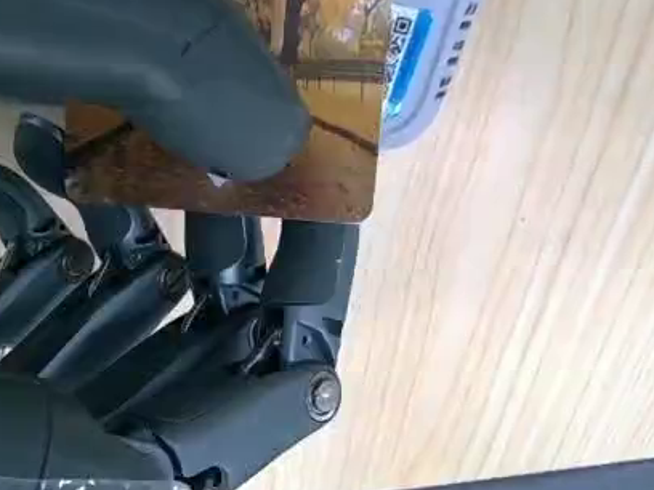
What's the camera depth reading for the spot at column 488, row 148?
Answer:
About 318 mm.
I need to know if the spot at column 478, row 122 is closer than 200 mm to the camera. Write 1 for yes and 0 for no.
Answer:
0
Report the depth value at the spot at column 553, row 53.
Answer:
About 296 mm.
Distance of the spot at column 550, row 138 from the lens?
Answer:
About 323 mm.
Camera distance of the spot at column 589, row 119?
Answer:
About 322 mm.
